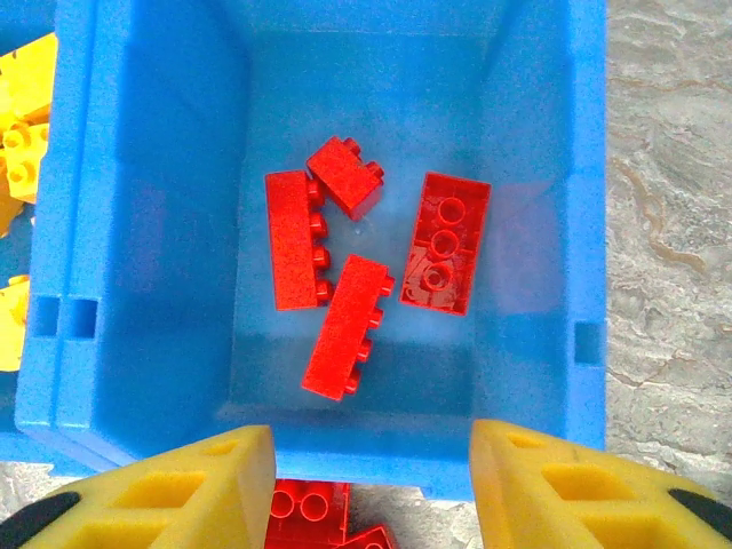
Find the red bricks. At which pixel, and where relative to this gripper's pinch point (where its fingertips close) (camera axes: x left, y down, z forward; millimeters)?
(303, 509), offset (31, 74, 115)

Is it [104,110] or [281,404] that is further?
[281,404]

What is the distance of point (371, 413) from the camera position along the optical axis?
0.23m

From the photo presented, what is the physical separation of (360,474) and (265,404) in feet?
0.24

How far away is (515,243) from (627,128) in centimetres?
12.4

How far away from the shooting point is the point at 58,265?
0.416ft

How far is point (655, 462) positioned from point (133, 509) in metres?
0.25

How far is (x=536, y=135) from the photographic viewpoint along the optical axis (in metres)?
0.16

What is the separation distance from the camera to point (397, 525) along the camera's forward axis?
22.7cm

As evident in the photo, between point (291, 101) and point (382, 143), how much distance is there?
5.5cm

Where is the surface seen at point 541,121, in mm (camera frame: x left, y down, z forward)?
(-60, -53, 154)

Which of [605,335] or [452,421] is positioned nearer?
[605,335]

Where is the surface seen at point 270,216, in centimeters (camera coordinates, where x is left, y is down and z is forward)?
(4.5, -2.7, 20.7)

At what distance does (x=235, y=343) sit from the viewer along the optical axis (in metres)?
0.23

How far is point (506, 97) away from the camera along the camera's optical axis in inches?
7.86

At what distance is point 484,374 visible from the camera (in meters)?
0.21

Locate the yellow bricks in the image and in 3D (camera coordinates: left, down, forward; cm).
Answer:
(23, 80), at (16.6, -9.4, 21.3)

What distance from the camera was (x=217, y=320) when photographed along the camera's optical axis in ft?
0.69
